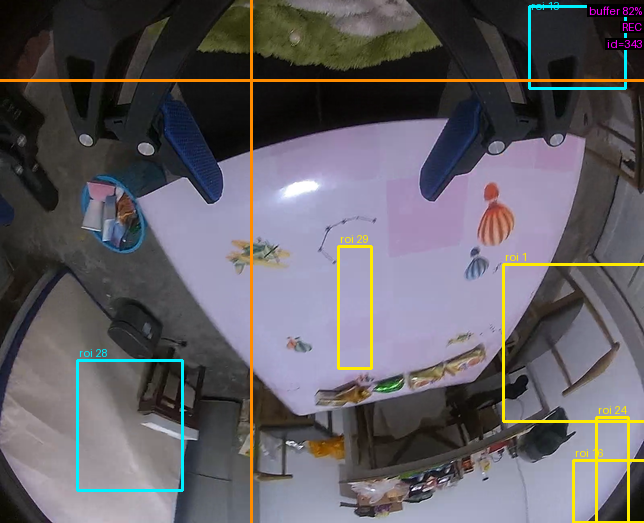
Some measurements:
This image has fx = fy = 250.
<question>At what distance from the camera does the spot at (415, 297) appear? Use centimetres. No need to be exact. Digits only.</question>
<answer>33</answer>
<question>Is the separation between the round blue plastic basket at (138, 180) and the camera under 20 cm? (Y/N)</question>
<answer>N.</answer>
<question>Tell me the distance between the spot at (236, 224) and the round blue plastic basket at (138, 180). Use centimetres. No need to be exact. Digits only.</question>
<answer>52</answer>
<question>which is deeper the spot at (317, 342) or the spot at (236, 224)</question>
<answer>spot at (317, 342)</answer>
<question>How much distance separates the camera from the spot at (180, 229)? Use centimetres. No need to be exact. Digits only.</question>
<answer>24</answer>
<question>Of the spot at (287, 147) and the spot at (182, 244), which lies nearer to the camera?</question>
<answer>spot at (287, 147)</answer>
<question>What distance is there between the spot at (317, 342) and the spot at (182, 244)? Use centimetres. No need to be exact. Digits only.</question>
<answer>26</answer>
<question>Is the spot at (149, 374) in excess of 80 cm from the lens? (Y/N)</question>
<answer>Y.</answer>
